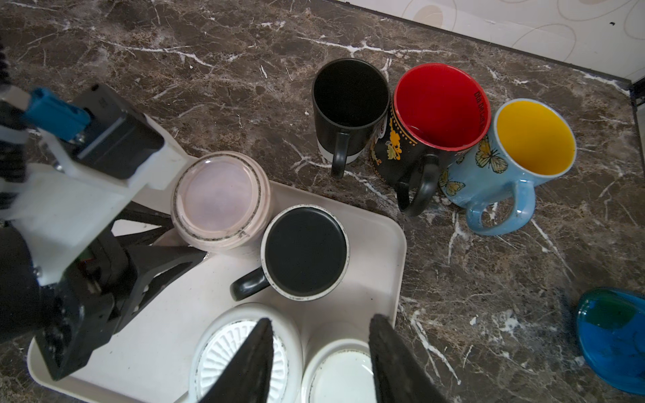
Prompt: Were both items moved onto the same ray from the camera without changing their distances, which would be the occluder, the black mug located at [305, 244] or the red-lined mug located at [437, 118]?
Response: The black mug.

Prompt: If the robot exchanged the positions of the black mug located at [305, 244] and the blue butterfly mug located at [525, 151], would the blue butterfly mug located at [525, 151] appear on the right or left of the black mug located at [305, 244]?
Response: Left.

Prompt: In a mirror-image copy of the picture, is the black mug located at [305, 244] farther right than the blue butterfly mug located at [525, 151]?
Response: Yes.

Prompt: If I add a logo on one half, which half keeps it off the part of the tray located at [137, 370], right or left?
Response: Right.

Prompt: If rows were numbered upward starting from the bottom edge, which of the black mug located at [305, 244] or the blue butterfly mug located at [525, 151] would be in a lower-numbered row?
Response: The black mug.

